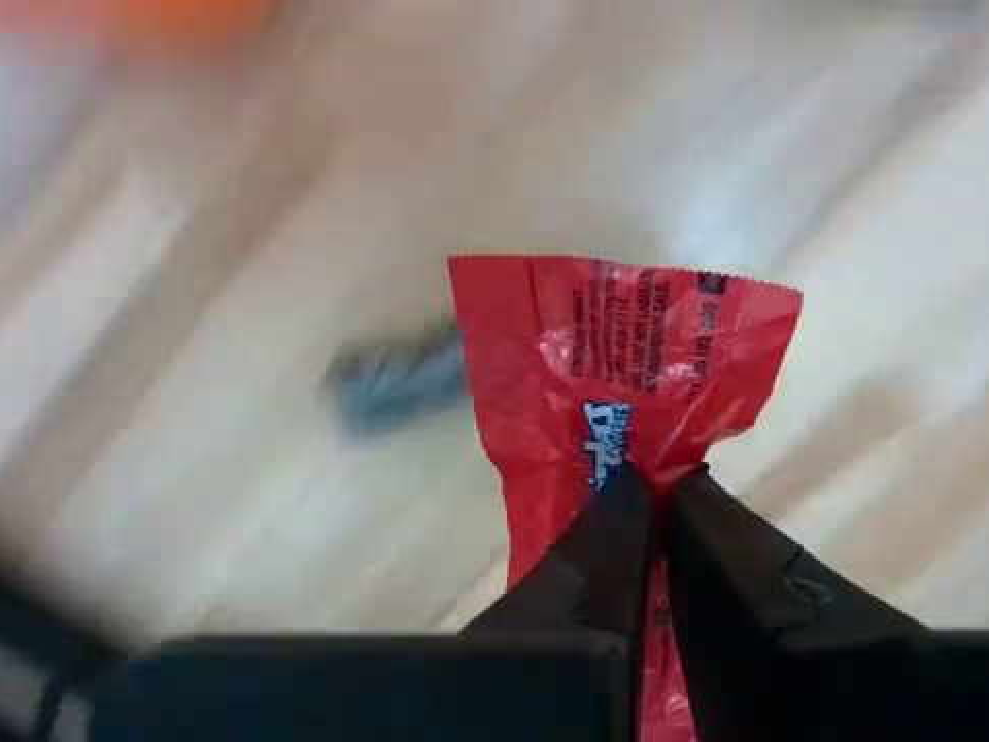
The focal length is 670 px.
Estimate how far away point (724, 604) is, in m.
0.070
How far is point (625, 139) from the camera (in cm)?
23.1
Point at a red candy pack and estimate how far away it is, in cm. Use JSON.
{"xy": [623, 353], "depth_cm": 9.9}
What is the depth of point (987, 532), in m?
0.281
